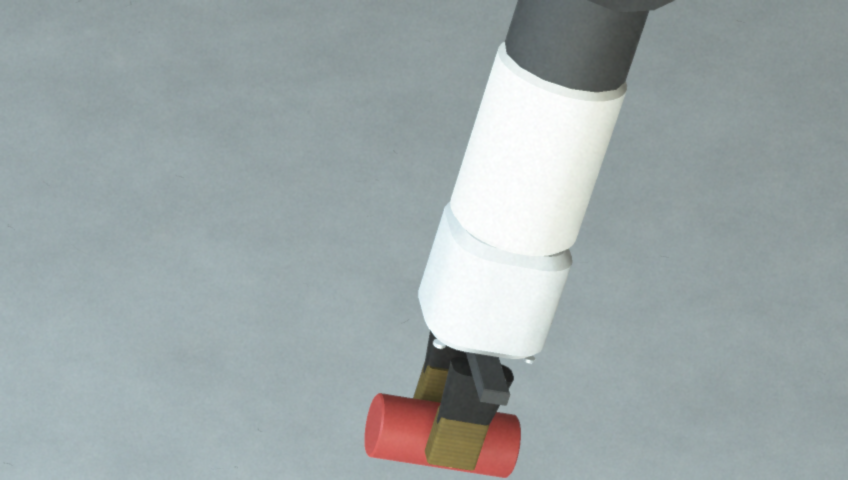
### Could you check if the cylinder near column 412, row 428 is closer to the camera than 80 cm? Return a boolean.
false

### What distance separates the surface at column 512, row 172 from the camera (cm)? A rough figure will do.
114 cm from the camera.

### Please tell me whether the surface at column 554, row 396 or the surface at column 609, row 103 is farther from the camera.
The surface at column 554, row 396 is further away.

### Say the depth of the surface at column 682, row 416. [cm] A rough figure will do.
Roughly 162 cm from the viewpoint.

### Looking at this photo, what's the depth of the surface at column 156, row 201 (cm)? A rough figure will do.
I'd estimate 178 cm.

